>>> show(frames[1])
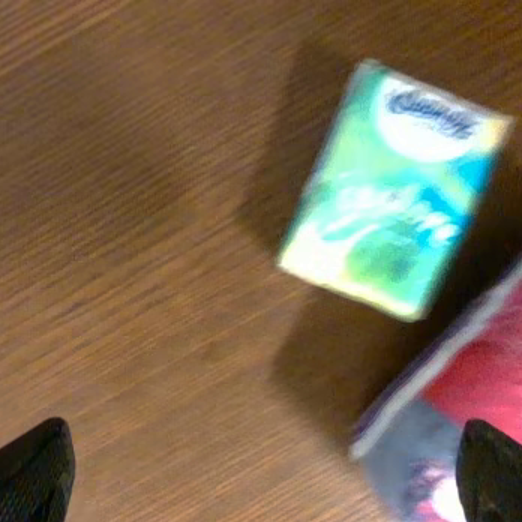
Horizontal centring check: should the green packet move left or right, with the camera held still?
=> left
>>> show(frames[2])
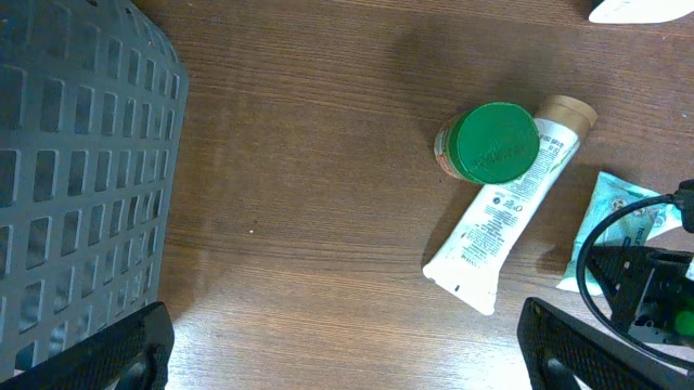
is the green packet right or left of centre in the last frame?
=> right
